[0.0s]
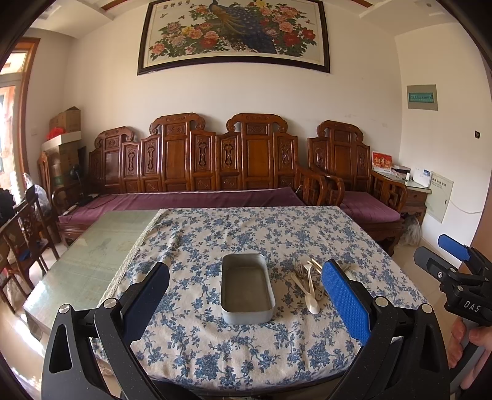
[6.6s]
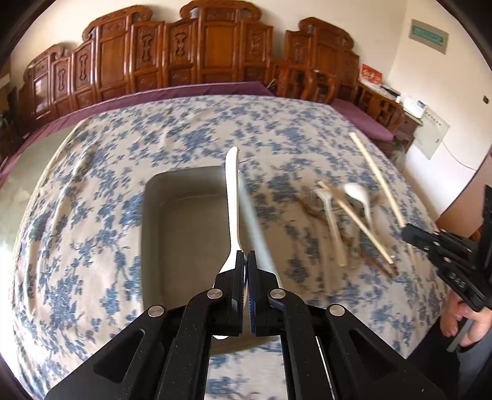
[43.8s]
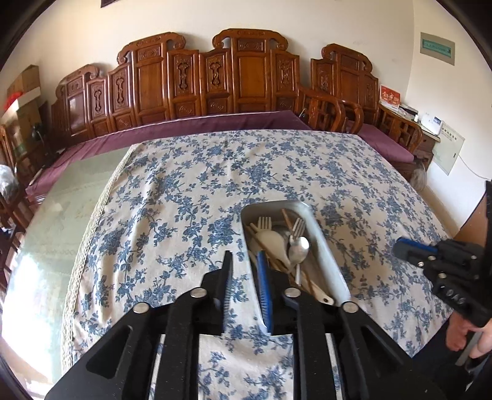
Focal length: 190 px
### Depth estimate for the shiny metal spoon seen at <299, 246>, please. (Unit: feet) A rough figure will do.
Roughly 1 foot.

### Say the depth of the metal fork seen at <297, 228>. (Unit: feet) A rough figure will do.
Around 1 foot.

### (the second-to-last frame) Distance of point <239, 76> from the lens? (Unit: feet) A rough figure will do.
Depth: 3 feet.

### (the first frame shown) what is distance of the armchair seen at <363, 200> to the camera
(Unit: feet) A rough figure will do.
Maybe 4 feet.

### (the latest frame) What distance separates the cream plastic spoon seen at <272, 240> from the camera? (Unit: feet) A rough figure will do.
Maybe 1 foot.

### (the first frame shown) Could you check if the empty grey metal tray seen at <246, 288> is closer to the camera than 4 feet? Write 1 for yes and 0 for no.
1

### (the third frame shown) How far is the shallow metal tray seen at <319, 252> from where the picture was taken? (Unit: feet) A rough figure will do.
I'd say 1 foot.

